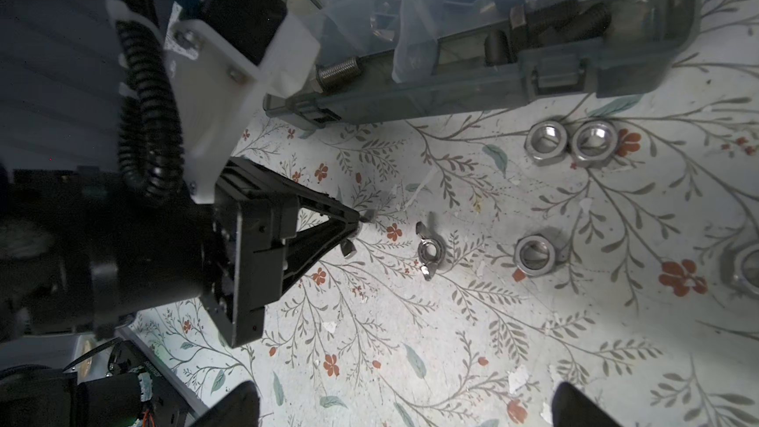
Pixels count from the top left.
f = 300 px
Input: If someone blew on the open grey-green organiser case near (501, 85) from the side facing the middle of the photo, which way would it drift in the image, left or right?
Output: right
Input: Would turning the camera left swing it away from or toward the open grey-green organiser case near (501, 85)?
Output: away from
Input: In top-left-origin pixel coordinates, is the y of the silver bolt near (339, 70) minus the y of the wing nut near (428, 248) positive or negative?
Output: negative
